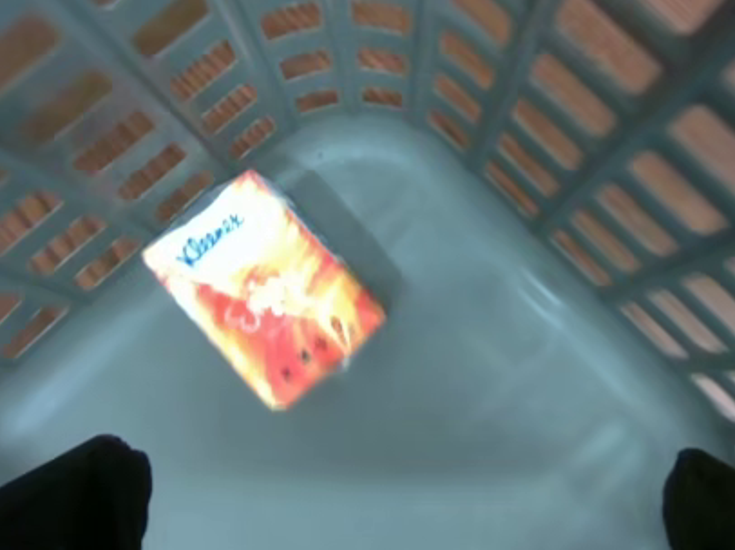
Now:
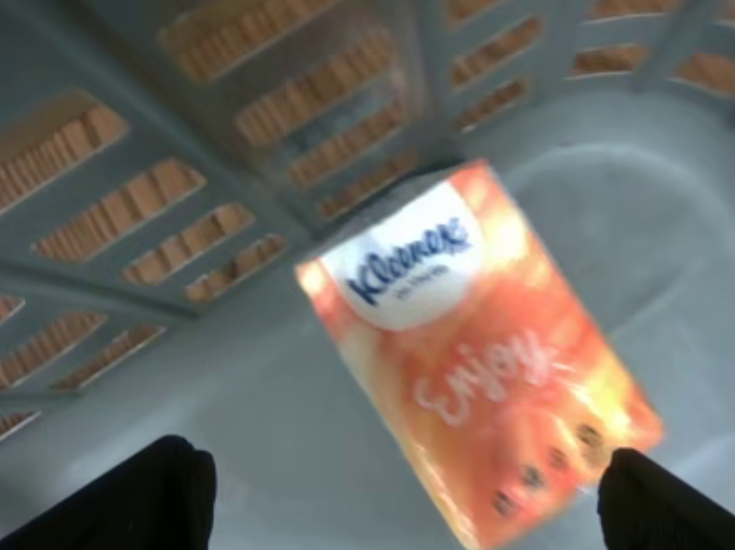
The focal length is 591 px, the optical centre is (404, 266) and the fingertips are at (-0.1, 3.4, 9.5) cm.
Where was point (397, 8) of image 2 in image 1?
[144, 97]
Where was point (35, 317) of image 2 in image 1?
out of view
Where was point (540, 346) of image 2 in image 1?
[299, 276]
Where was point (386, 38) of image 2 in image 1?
[144, 112]
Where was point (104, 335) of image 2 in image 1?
[25, 311]
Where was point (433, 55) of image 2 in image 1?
[183, 116]
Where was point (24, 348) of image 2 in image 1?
out of view
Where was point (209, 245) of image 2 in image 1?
[81, 244]
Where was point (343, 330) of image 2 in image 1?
[175, 286]
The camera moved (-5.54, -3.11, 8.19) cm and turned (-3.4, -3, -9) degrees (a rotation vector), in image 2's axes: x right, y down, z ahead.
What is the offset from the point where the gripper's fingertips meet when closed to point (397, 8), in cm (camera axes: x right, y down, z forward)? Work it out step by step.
In image 1: (144, 97)
Lens distortion: small
Corrected for the turn = (144, 97) rotated by (3.4, 3, 9) degrees = (207, 26)
Shift in x = 207 - 397 = -190 px
Pixels from centre = 207 - 404 = -197 px
Depth = (focal length * move right - pixels from centre * move ahead) / shift = (591 * (-5.54) - (-197) * 8.19) / (-190) = (-3274.14 - (-1613.43)) / (-190) = -1660.71 / (-190) = 8.7 cm
Right of the camera = (x - centre x) * depth / focal length = (397 - 404) * 8.7 / 591 = -0.1 cm
Down from the camera = (y - centre y) * depth / focal length = (8 - 266) * 8.7 / 591 = -3.8 cm
Offset = (right, down, depth) - fingertips = (-0.1, -3.8, 8.7) - (-0.1, 3.4, 9.5) = (0.0, -7.2, -0.8) cm
Between the fingers? no
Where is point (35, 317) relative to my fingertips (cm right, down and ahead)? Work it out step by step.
In image 1: out of view, so can't triangulate
Estimated depth: about 10.5 cm
Right of the camera = (x - centre x) * depth / focal length = (35 - 404) * 10.5 / 591 = -6.6 cm
Down from the camera = (y - centre y) * depth / focal length = (317 - 266) * 10.5 / 591 = 0.9 cm
Offset = (right, down, depth) - fingertips = (-6.6, 0.9, 10.5) - (-0.1, 3.4, 9.5) = (-6.5, -2.5, 1.0) cm
Between the fingers? no
